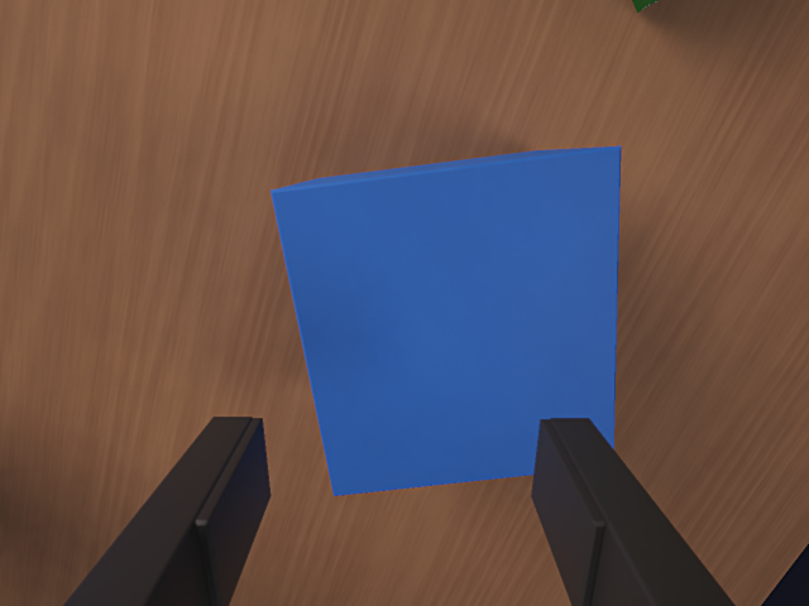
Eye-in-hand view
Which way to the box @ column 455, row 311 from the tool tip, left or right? right
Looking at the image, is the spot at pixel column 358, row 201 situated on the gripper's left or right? left
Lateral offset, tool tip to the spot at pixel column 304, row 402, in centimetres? left: 5.4
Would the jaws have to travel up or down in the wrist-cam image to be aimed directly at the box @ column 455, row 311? up
